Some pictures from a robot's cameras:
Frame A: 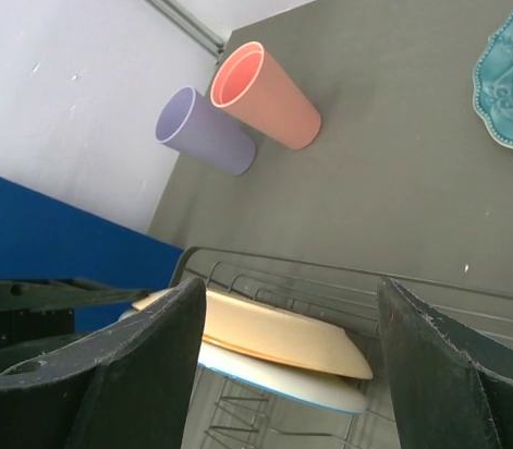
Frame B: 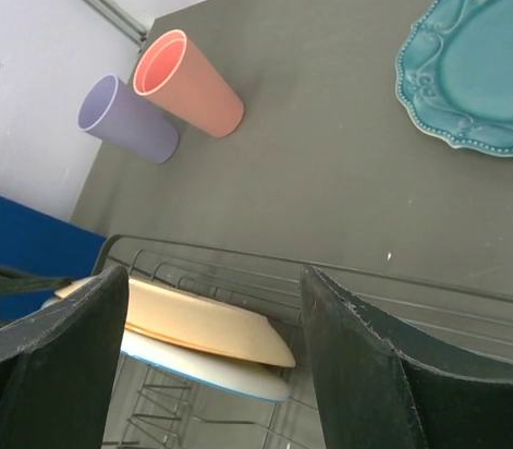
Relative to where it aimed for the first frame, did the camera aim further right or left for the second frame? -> right
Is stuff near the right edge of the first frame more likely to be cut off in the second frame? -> no
